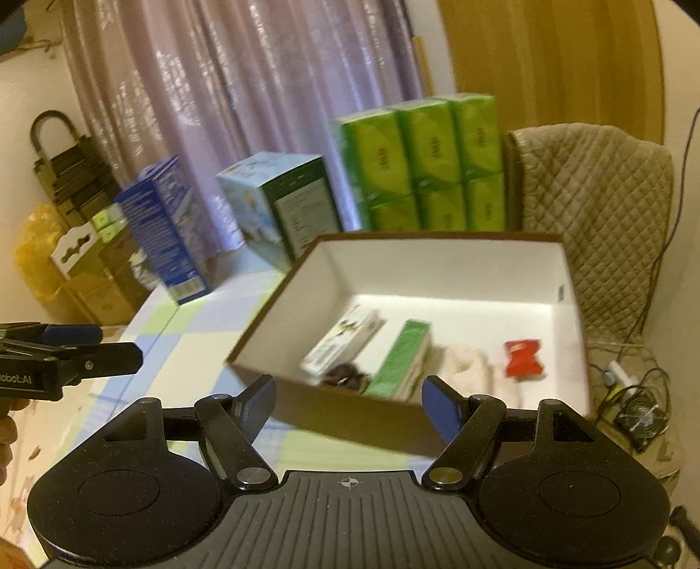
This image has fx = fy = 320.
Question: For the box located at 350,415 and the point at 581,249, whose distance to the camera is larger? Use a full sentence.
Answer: As for the box located at 350,415 and the point at 581,249, the farther away is the point at 581,249.

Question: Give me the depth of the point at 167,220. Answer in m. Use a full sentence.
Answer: From where the picture was taken, the point at 167,220 is about 0.545 m away.

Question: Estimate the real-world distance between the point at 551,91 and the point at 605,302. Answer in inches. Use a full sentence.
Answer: A string stretched from the point at 551,91 to the point at 605,302 would measure 19.6 in.

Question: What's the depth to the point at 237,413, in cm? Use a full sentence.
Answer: The camera is separated from the point at 237,413 by 9.5 cm.

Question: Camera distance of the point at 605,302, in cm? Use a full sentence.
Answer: The estimated depth of the point at 605,302 from the camera is 61.2 cm.

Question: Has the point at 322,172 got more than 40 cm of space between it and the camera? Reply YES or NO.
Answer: YES.

